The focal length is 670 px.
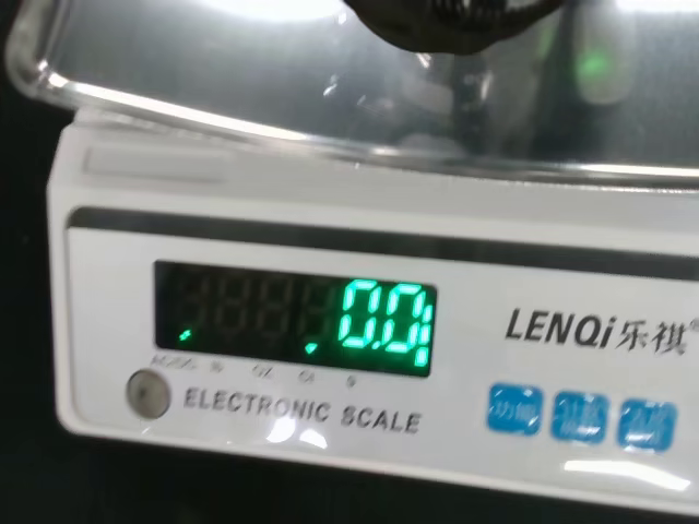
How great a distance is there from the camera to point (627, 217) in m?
0.160

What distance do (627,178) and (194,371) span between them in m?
0.123

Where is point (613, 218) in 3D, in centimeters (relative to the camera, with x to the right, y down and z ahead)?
(6.2, -1.1, 16.0)

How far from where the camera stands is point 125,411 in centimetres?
19.1

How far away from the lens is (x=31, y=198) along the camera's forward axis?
229 mm

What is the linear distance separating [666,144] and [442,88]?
5.4 cm

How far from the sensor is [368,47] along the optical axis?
0.166 meters

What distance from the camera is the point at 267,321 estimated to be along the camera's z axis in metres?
0.179

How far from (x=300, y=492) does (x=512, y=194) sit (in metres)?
0.106

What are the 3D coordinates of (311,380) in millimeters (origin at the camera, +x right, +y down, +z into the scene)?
(-11, 32, 181)

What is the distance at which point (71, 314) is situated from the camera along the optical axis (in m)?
0.187

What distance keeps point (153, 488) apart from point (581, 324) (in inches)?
5.25

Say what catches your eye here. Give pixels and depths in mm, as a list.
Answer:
- glowing green display (383, 318): 174 mm

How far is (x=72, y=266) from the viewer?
0.184 m

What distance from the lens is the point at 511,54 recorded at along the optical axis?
0.161 meters
